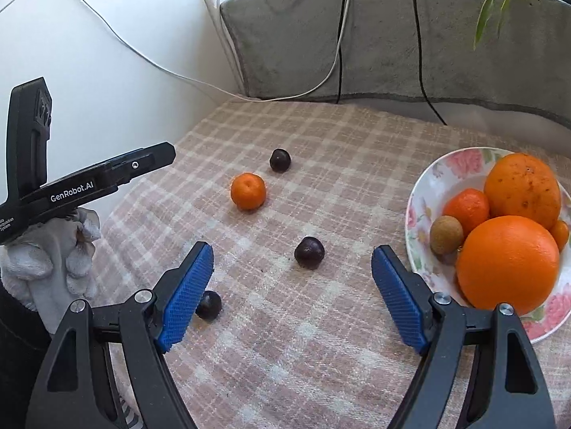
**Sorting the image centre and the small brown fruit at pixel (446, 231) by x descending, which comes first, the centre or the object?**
the object

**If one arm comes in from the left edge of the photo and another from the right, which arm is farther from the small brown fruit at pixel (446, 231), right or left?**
left

